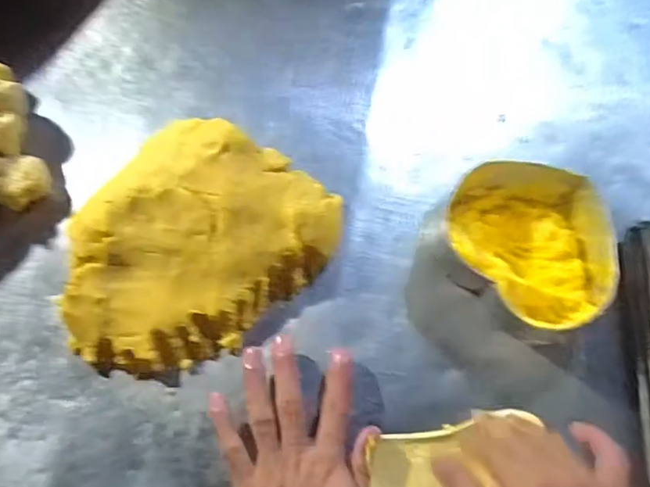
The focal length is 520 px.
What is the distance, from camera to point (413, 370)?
1.553 feet

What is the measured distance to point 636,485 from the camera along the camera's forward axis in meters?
0.433

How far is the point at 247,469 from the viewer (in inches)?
15.70

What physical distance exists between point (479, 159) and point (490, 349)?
21.0cm

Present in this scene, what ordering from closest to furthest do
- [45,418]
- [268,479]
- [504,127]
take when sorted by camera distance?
1. [268,479]
2. [45,418]
3. [504,127]

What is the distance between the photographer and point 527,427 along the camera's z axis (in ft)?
1.371

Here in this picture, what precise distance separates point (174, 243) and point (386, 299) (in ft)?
0.659

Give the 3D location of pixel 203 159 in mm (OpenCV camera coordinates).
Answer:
(-111, -77, 471)

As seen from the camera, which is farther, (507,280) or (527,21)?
(527,21)

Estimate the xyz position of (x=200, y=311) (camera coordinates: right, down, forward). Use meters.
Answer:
(-0.109, 0.059, 0.452)

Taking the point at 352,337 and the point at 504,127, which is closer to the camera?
the point at 352,337

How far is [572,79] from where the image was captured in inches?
24.65

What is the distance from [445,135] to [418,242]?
0.480 ft

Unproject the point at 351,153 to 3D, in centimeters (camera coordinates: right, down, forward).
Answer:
(2.8, -9.6, 55.9)

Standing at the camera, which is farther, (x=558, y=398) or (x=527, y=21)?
(x=527, y=21)

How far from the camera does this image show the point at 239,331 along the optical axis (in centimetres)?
46.5

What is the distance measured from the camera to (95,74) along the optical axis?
1.893 feet

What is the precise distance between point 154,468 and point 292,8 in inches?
20.84

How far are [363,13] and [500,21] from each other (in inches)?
6.71

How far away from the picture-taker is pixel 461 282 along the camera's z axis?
50.0cm

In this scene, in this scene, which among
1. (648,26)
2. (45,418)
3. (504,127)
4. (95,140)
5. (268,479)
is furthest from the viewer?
(648,26)

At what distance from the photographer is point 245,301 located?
461 mm

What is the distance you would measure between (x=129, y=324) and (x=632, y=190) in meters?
0.519
